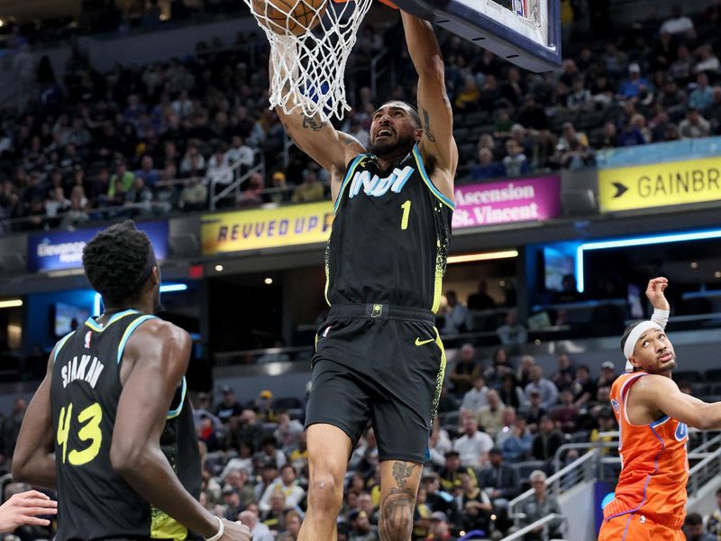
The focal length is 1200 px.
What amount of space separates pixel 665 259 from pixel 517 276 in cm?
326

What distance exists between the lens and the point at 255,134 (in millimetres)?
24422

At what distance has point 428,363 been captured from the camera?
553cm

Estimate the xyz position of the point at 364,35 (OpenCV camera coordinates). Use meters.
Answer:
(0.09, -5.23, 26.78)

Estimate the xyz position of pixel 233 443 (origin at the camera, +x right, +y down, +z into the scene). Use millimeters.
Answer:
(-1977, 2695, 18781)

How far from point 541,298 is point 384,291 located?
18478 millimetres

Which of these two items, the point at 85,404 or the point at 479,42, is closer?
the point at 85,404

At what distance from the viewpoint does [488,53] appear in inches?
957

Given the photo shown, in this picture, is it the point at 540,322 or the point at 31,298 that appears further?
the point at 31,298

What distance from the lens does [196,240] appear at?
75.1 feet

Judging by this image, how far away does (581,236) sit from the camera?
22062 mm

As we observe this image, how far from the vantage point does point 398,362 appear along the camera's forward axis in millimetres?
5406

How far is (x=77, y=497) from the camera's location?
12.8 feet

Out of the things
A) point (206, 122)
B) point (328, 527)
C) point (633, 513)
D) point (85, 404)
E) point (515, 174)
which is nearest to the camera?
point (85, 404)

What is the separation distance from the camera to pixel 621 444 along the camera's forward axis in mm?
6750

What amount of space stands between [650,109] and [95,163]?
40.0 ft

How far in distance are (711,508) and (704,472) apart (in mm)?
437

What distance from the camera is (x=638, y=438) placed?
6648 mm

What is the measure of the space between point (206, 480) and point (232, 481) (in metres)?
0.38

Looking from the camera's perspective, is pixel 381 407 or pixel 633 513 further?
pixel 633 513

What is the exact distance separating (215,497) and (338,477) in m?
10.8

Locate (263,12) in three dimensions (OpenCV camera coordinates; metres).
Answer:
(-0.49, -1.31, 6.12)

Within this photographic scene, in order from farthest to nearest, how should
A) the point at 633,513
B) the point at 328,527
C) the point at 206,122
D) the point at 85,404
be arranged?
the point at 206,122 → the point at 633,513 → the point at 328,527 → the point at 85,404
